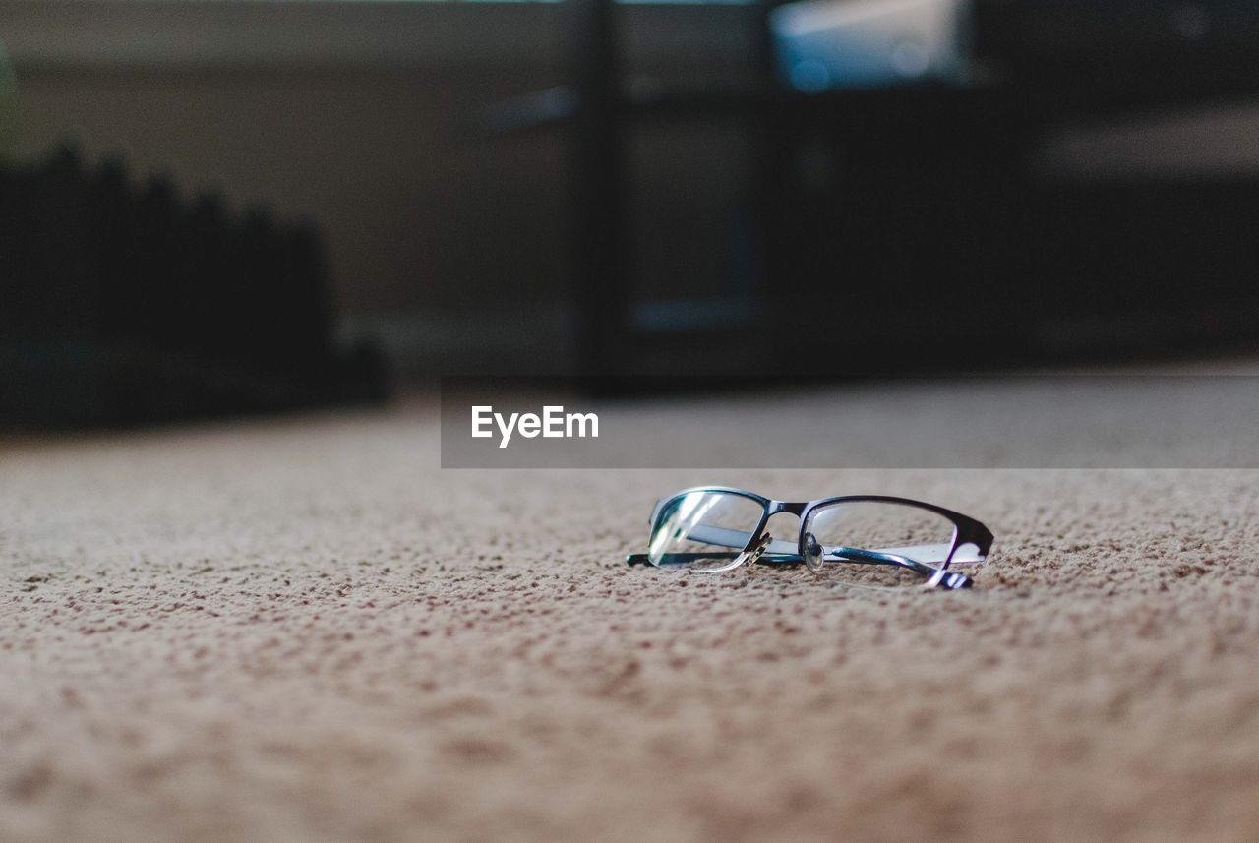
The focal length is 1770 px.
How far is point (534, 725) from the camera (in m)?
0.545
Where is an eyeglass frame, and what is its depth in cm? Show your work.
Location: (853, 554)
Endpoints: (648, 523), (991, 546)
Apparent size = √((991 - 648)² + (546 - 523)²) = 344 px
Actual size ≈ 13.2 cm
Distance = focal length × actual size / apparent size = 1770 × 13.2 / 344 = 67.9 cm
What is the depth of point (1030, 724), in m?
0.535
